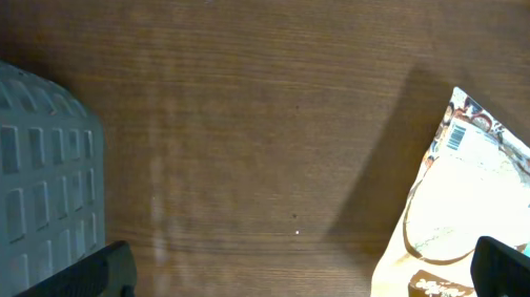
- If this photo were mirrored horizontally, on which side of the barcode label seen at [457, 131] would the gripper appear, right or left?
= right
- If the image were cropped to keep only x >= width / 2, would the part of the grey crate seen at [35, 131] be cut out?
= yes
